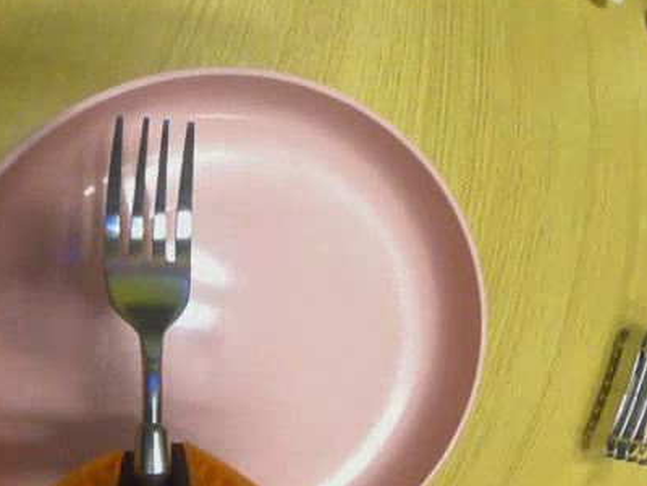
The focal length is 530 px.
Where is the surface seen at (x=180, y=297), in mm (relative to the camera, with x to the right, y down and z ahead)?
(-39, 17, 140)

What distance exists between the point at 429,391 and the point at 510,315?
8.8cm

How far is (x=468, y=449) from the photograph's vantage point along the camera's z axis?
27.1cm

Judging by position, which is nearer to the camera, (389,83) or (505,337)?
(389,83)

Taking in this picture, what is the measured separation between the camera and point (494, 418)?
0.922 ft

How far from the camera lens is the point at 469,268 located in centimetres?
22.0

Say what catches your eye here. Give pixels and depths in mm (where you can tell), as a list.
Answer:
- plate (342,292): 216 mm
- fork (149,245)

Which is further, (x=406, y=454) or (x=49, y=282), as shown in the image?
(x=406, y=454)

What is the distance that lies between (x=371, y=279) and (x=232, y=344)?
0.215ft

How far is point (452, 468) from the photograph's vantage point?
0.266m

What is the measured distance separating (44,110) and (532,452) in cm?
34.9

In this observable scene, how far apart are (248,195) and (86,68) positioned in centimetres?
8.5

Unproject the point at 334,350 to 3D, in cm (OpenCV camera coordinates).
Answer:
(0.6, 5.0, 21.5)

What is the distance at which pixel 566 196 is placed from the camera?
0.318 metres

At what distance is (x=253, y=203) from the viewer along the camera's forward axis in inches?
7.82

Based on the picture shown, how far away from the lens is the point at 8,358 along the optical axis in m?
0.152

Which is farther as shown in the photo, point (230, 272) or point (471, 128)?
point (471, 128)

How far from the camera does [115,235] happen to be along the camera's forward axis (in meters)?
0.138
